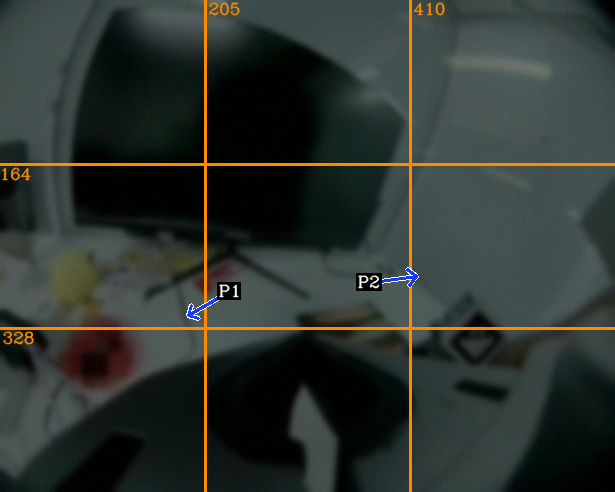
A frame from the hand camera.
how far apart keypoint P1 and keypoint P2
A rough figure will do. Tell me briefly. About 34in, straight-line.
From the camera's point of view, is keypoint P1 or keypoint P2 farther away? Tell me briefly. Keypoint P2 sits farther back.
